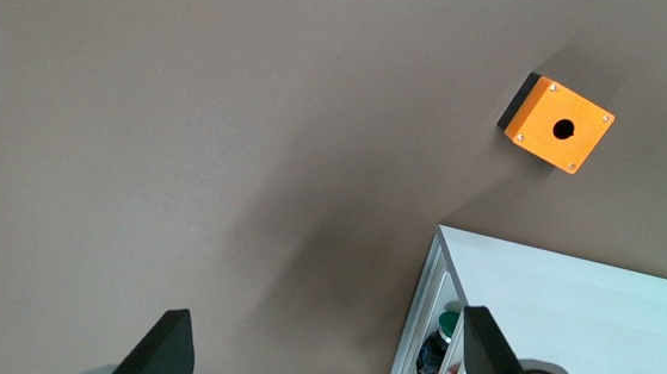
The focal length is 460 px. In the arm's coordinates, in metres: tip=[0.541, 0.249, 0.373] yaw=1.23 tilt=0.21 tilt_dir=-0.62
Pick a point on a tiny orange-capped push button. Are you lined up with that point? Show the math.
Tiny orange-capped push button: at (553, 122)
Going straight down, the gripper lands at: (364, 95)
Gap right in the image ≈ 0.190 m
Gap up in the image ≈ -0.016 m
Image right, in the arm's axes = (cos(yaw), sin(yaw)) = (cos(1.23), sin(1.23)) = (0.334, 0.942)
Image up, in the arm's axes = (-sin(yaw), cos(yaw)) = (-0.942, 0.334)
Move = gap right × image right + gap up × image up = 0.190 × (0.334, 0.942) + (-0.016) × (-0.942, 0.334) = (0.079, 0.174) m
Goal = tip + move = (0.541, 0.249) + (0.079, 0.174) = (0.620, 0.423) m
Distance to move = √(0.079² + 0.174²) = 0.191 m
Lined up (within 0.02 m)? 0.191 ≥ 0.02, so no
